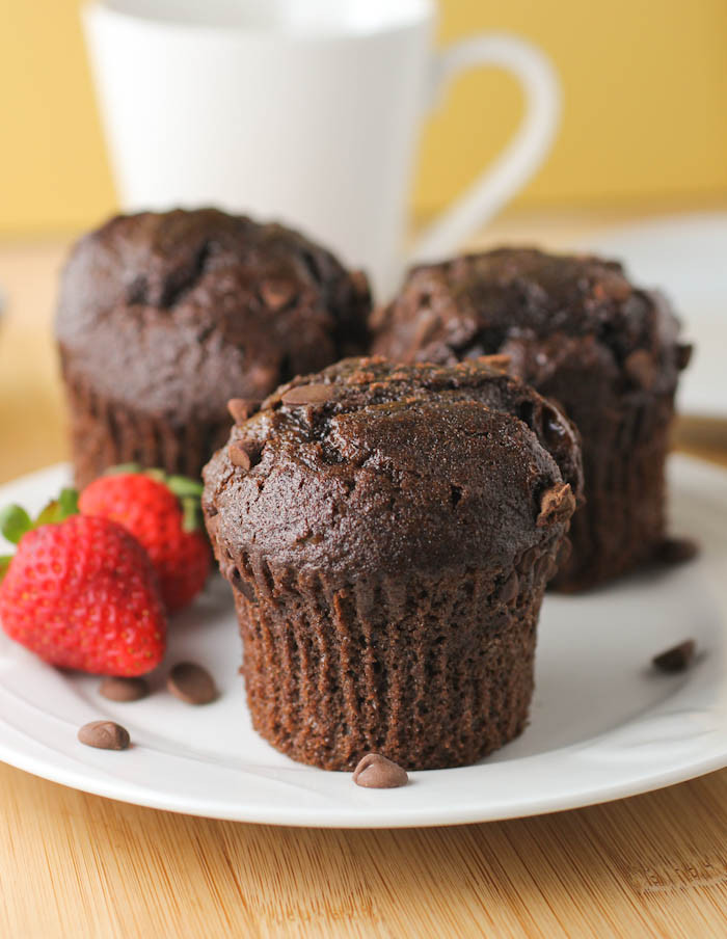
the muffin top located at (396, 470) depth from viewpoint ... 307 millimeters
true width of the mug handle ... 35 millimeters
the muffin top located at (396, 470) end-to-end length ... 62 millimeters
